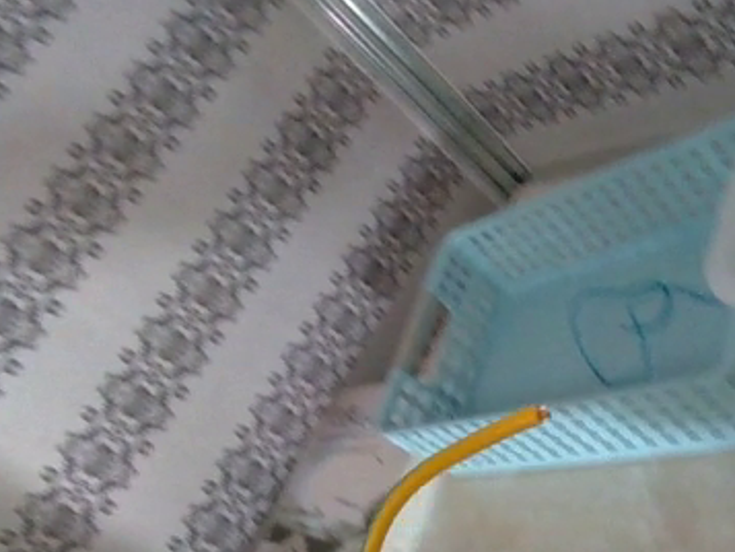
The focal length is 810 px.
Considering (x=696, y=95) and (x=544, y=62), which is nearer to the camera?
(x=696, y=95)

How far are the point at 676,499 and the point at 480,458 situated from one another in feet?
0.498

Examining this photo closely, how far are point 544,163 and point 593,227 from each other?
250 mm

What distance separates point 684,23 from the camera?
25.44 inches

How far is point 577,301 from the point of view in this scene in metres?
0.669

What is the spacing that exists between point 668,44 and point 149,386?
0.522 metres

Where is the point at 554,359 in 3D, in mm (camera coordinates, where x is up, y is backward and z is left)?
(-67, -646, -149)

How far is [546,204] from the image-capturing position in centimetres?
65.3

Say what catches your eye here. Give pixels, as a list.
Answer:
- single tan cable (414, 487)

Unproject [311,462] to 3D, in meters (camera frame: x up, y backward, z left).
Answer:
(-0.176, -0.751, 0.052)

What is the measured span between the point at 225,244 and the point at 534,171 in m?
0.356

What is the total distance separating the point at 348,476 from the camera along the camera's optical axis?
68.8cm

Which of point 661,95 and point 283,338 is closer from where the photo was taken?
point 661,95

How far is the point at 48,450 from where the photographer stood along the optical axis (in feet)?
2.179

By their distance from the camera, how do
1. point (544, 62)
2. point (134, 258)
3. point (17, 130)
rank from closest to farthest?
1. point (17, 130)
2. point (134, 258)
3. point (544, 62)

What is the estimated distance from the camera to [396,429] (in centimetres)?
59.8

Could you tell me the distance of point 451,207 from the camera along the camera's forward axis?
0.898m

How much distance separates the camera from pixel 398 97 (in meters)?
0.857
